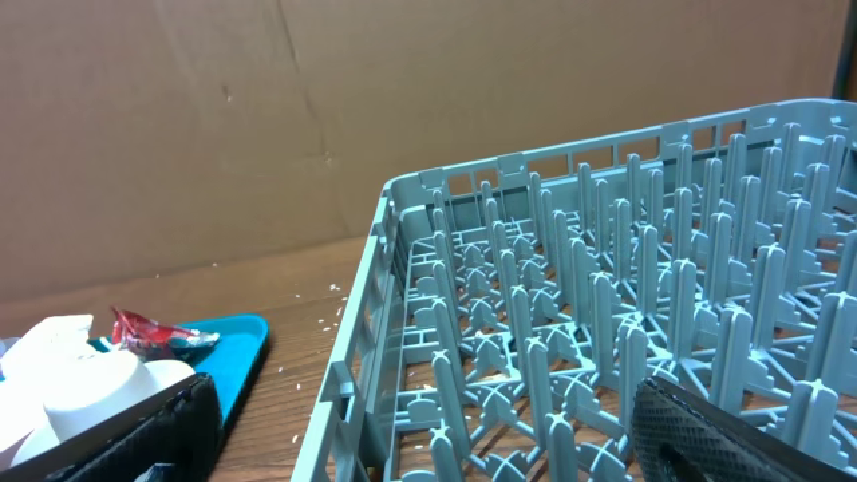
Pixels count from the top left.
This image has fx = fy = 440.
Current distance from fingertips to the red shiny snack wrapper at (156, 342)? Distance is 0.424 m.
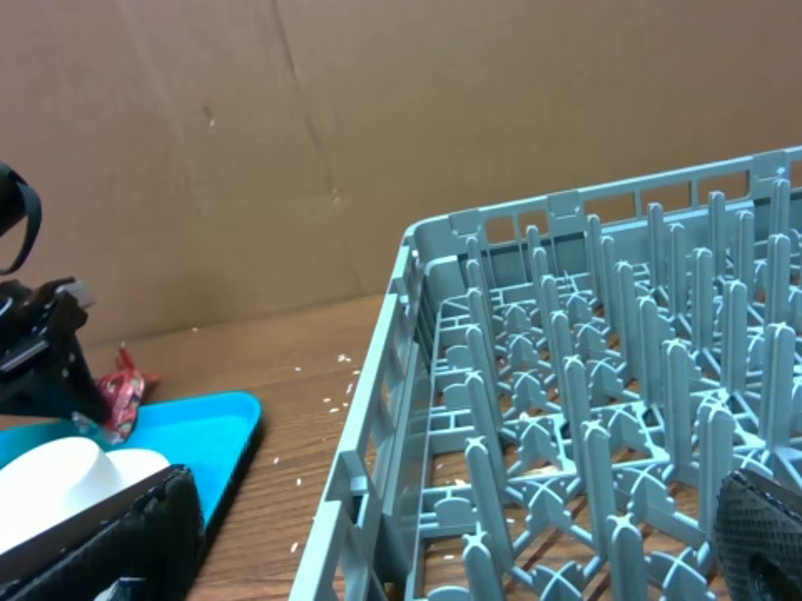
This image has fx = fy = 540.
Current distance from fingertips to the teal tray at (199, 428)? Distance is 0.429 m.
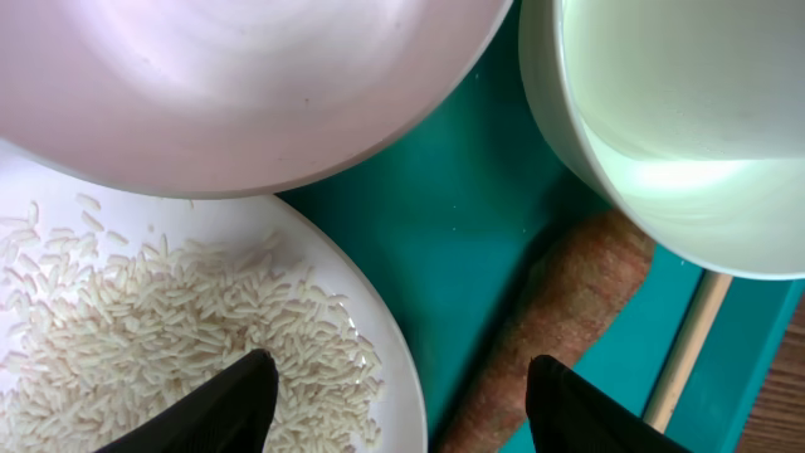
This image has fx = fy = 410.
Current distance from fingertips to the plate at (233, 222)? Distance is 0.063 m.
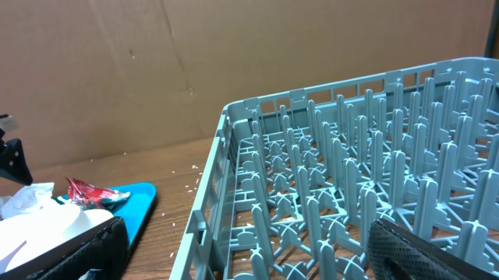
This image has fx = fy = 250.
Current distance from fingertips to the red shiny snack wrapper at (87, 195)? Distance is 0.441 m.
